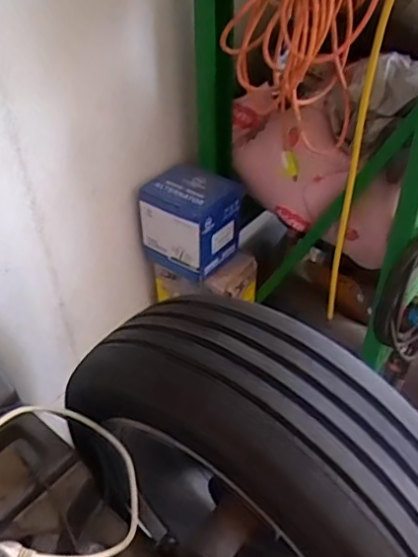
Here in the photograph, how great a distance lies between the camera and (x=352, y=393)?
629 millimetres

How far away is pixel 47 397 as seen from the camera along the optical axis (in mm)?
1186

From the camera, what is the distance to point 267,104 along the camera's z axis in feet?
3.180

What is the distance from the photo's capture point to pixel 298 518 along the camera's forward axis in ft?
1.917

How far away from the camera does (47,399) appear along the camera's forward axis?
1.184 metres

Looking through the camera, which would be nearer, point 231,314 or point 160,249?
point 231,314

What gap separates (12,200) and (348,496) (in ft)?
2.406

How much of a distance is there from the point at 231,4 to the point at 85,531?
3.370 feet

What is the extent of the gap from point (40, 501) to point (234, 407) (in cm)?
25.3

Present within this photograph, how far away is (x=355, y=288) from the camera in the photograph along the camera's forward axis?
4.629 ft

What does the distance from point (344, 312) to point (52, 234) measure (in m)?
0.773

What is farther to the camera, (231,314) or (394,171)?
(394,171)

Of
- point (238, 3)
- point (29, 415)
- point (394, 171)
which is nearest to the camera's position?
point (29, 415)

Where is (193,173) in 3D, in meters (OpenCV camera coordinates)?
(-0.035, -0.235, 1.227)

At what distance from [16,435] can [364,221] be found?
777 millimetres

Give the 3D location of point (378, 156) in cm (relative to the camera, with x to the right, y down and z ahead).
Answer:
(30.4, -22.0, 100.3)

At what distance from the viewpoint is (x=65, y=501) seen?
2.094ft

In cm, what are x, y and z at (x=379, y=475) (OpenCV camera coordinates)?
(17.9, 20.8, 58.2)

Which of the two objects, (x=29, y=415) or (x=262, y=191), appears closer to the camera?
(x=29, y=415)

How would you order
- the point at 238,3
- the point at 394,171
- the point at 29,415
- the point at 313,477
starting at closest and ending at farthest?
the point at 313,477 < the point at 29,415 < the point at 394,171 < the point at 238,3

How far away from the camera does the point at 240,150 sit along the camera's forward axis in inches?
50.16

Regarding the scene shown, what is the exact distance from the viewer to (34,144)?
3.166 feet

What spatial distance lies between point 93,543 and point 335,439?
317 mm
